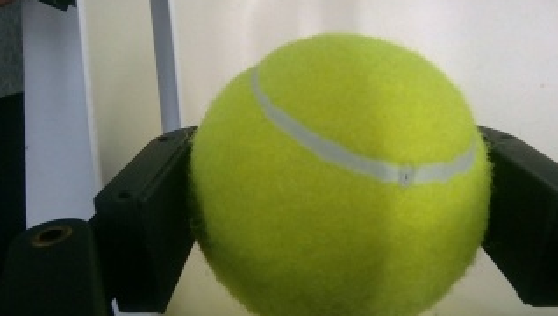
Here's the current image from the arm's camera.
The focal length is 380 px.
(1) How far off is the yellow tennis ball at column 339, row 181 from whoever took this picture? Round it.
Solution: It's 7 centimeters away.
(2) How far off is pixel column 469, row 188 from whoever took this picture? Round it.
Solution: It's 7 centimeters away.
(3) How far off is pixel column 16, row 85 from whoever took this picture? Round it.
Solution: It's 95 centimeters away.
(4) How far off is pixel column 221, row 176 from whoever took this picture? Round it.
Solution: It's 8 centimeters away.
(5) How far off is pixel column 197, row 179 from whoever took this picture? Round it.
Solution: It's 8 centimeters away.
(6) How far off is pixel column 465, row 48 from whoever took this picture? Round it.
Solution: It's 23 centimeters away.
